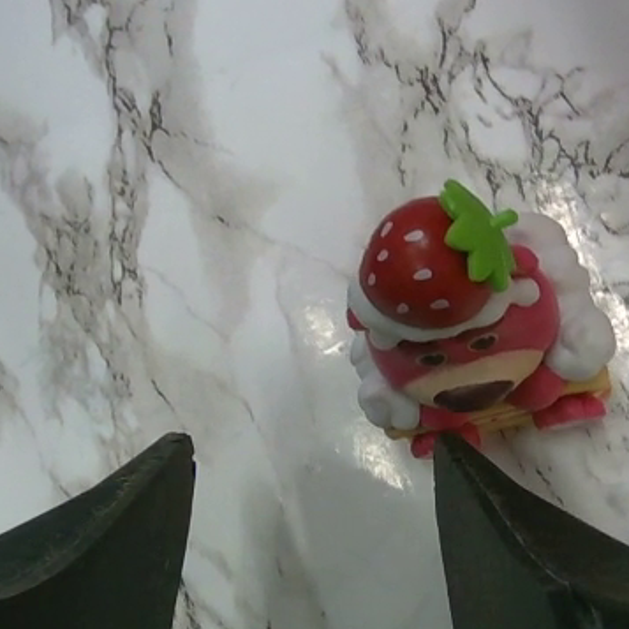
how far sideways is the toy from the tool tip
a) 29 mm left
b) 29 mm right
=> b
